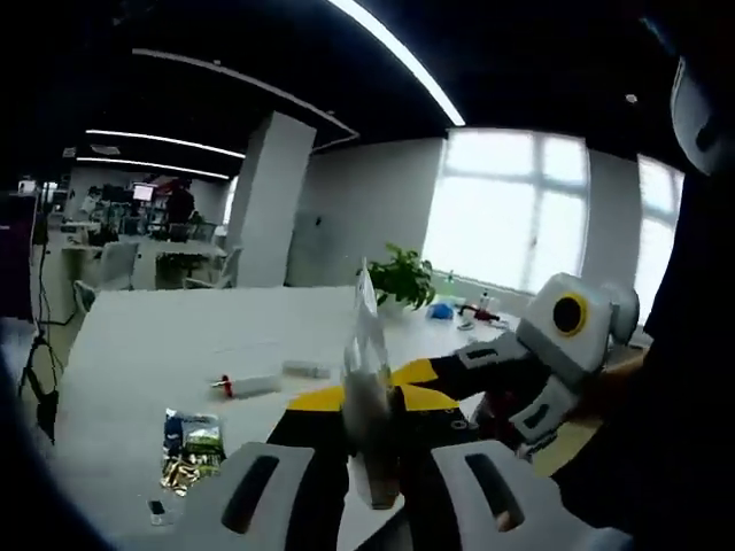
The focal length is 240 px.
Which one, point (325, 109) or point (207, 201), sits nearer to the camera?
point (325, 109)

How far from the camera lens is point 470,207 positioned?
2471 mm

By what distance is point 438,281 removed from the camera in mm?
2584

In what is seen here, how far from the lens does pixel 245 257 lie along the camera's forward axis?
9.241 ft

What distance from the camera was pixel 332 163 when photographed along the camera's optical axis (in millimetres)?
3787

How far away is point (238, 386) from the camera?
41.4cm

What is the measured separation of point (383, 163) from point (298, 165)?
120.0 centimetres

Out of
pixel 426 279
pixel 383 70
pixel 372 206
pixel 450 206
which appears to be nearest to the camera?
pixel 426 279

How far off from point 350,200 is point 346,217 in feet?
0.88

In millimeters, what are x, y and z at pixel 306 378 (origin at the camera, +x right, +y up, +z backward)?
(-169, -260, -560)

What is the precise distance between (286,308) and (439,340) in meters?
0.69

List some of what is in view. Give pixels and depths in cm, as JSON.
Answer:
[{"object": "potted plant", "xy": [402, 276], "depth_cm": 113.8}, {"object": "white counter", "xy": [172, 333], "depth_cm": 54.3}]

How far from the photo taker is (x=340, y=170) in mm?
3653

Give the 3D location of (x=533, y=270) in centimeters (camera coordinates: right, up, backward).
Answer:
(160.6, 5.0, -205.7)

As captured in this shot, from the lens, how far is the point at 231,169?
490.8cm

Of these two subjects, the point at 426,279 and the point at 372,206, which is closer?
the point at 426,279

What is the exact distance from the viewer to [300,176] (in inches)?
123.78

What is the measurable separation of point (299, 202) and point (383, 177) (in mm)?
1818
